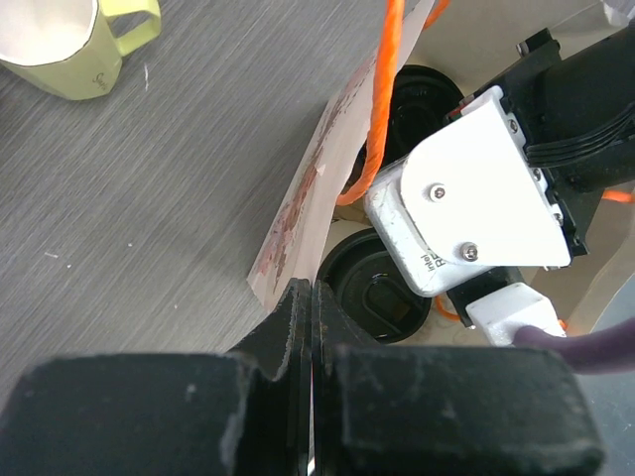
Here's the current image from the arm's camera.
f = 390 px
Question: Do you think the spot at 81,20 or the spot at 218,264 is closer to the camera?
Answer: The spot at 81,20

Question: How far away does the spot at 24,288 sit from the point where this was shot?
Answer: About 0.348 metres

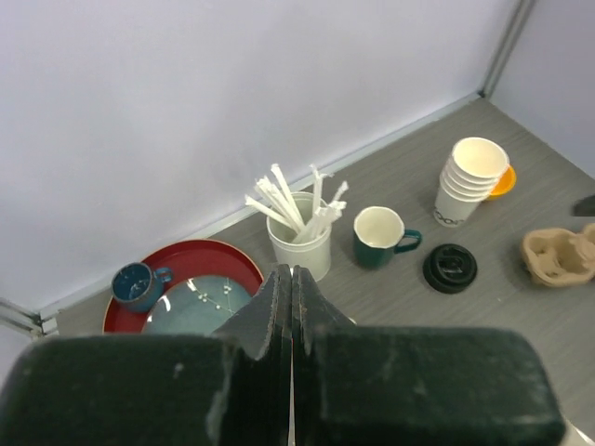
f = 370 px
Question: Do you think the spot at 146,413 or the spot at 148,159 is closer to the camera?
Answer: The spot at 146,413

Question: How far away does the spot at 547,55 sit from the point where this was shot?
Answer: About 0.795 metres

